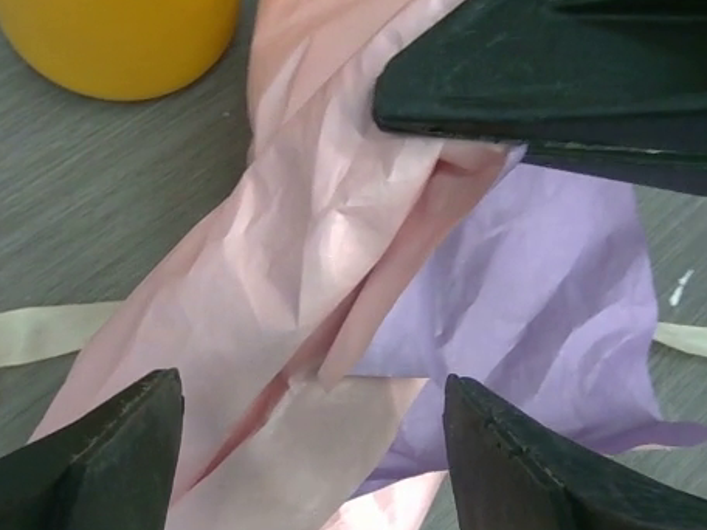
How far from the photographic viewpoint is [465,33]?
0.429 feet

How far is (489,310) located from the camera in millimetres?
279

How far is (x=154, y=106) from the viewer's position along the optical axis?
350 mm

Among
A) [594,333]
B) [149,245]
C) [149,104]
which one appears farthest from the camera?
[149,104]

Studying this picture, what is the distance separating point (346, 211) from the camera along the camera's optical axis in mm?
139

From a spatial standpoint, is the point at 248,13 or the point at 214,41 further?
the point at 248,13

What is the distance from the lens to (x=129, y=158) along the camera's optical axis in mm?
339

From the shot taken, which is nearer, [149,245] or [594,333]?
[594,333]

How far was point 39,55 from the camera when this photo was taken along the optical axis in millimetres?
313

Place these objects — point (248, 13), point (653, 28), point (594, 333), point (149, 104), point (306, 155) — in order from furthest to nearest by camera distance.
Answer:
point (248, 13) > point (149, 104) > point (594, 333) > point (306, 155) > point (653, 28)

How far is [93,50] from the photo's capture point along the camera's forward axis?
298 mm

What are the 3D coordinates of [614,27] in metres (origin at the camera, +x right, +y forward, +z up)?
(0.046, 0.122, 0.042)

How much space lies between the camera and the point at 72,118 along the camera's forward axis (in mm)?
338

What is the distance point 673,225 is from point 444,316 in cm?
20.0

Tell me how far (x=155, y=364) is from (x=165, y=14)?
0.186 m

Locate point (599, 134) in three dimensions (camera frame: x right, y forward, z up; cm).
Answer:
(4.3, 12.0, 2.3)

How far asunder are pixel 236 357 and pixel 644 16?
0.348 feet

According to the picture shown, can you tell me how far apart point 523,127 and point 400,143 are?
25 mm

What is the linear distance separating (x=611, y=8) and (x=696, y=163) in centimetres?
3.2

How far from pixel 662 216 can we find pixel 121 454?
1.233 ft

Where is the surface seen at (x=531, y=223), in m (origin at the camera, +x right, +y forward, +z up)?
(0.074, 0.287, 0.017)

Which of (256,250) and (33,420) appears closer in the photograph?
(256,250)

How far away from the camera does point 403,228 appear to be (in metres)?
0.150
